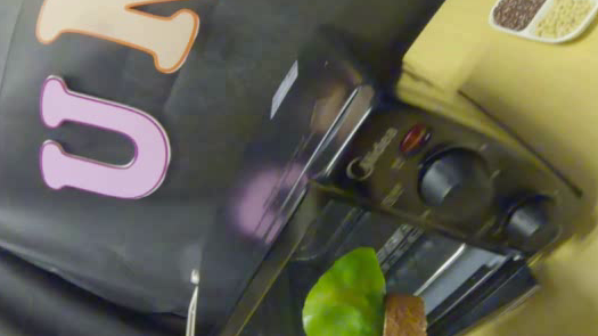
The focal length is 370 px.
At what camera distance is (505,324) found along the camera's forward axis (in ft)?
0.773

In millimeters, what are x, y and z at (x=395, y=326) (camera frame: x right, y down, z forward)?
(31, 62, 113)

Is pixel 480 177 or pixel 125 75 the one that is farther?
pixel 125 75

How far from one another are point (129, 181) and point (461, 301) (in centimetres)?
73.6

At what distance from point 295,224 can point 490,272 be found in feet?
0.509

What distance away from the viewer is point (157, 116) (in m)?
0.694

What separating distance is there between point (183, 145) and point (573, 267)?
27.62 inches

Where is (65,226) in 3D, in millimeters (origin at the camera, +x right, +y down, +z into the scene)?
(-600, 138, 799)

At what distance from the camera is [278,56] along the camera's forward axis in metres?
0.643

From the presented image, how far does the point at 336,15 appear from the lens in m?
0.594

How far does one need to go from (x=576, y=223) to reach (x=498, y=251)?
7.4cm

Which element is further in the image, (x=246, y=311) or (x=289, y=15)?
(x=289, y=15)

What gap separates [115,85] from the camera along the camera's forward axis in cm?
63.7

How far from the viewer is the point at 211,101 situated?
689mm

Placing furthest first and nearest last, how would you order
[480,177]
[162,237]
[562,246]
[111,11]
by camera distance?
[162,237] > [111,11] > [562,246] > [480,177]

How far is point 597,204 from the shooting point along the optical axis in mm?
204

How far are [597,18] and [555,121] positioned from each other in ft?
0.447

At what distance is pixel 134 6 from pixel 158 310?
3.000ft

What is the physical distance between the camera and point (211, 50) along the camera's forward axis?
62.4 centimetres

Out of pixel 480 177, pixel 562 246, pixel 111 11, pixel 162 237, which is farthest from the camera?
pixel 162 237

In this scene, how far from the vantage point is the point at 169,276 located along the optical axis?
0.949 m

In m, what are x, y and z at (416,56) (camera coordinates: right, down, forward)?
(0.177, -0.210, 0.554)

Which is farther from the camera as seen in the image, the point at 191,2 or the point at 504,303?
the point at 191,2
